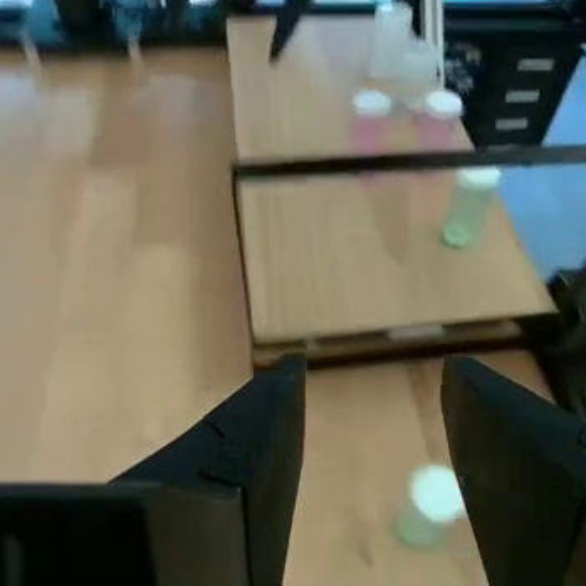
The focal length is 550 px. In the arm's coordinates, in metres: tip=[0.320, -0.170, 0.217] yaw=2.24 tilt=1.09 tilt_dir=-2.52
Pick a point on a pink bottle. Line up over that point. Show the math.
Pink bottle: at (442, 104)
Going straight down, the gripper lands: below the image
Gap right in the image ≈ 0.081 m
Gap up in the image ≈ 0.301 m
Image right, in the arm's axes = (cos(yaw), sin(yaw)) = (cos(2.24), sin(2.24)) = (-0.620, 0.784)
Image up, in the arm's axes = (-sin(yaw), cos(yaw)) = (-0.784, -0.620)
Move = gap right × image right + gap up × image up = 0.081 × (-0.620, 0.784) + 0.301 × (-0.784, -0.620) = (-0.286, -0.123) m
New position = tip + move = (0.320, -0.170) + (-0.286, -0.123) = (0.034, -0.293) m
Length of the move = √((-0.286)² + (-0.123)²) = 0.311 m
Lined up before moving (within 0.02 m)? 0.311 ≥ 0.02, so no
